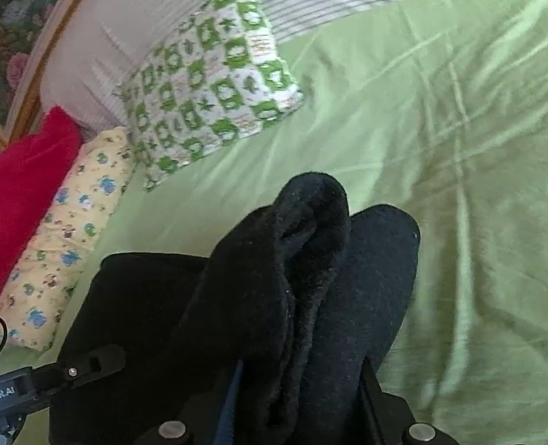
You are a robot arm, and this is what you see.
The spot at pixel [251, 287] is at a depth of 12.5 centimeters.
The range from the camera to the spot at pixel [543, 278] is 13.3 centimeters.
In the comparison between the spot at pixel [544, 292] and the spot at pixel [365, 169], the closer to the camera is the spot at pixel [544, 292].
